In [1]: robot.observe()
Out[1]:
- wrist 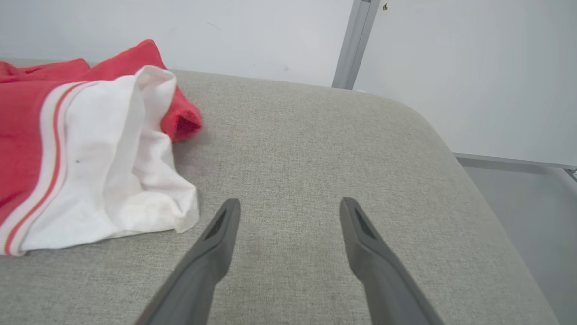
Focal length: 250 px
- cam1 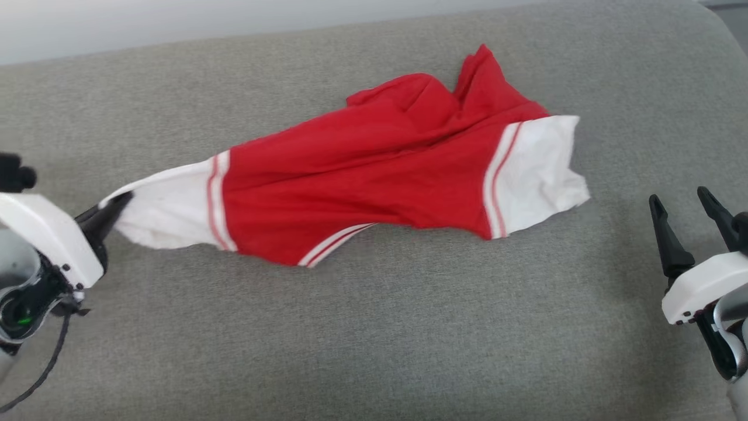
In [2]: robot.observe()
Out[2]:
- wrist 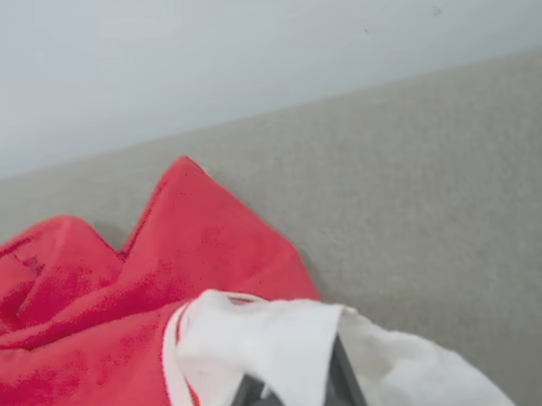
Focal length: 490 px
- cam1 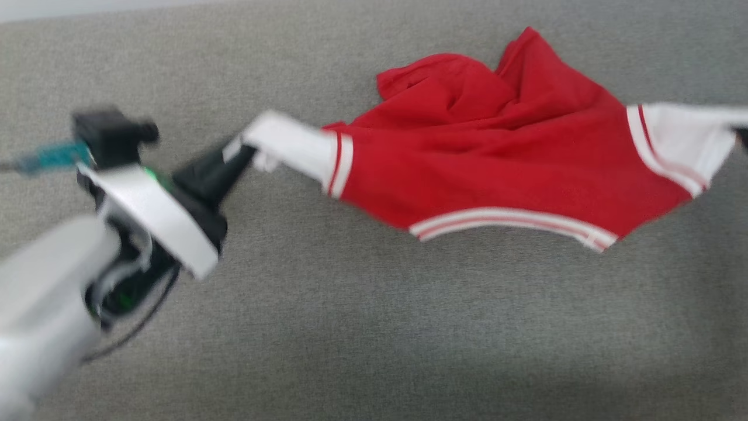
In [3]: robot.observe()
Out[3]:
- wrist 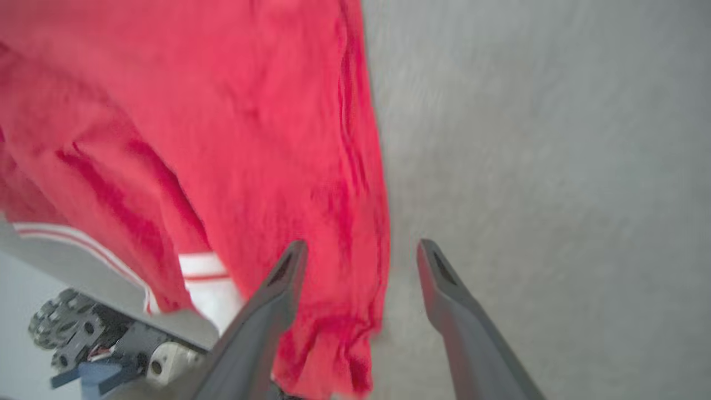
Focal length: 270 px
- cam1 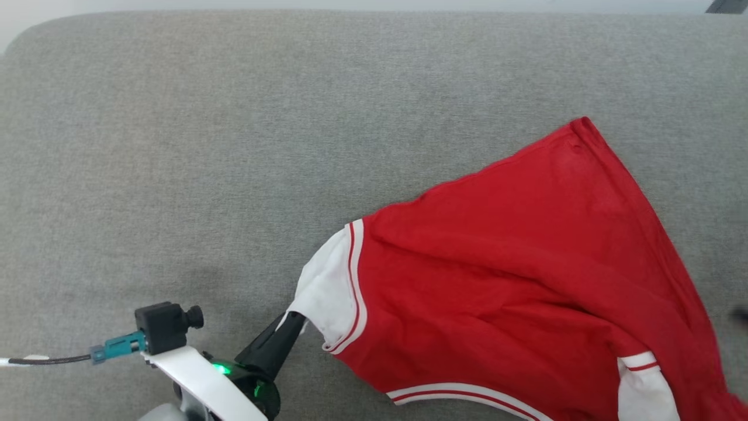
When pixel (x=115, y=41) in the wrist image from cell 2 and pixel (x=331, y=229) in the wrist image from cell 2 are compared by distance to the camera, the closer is pixel (x=331, y=229) in the wrist image from cell 2.
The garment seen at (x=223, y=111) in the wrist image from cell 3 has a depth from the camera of 16.2 centimetres.
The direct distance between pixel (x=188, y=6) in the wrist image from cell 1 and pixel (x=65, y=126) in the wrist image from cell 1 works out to 39.2 centimetres.
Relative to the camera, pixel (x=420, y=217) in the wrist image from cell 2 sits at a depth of 27.2 centimetres.
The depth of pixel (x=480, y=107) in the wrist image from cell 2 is 31.4 centimetres.
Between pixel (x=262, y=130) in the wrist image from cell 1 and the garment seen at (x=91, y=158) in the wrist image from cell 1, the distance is 15.5 centimetres.
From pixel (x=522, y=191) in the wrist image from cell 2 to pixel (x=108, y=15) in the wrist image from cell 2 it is 41.3 centimetres.
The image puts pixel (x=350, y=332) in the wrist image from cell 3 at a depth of 17.4 centimetres.
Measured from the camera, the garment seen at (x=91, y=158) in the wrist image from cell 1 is 14.7 centimetres away.
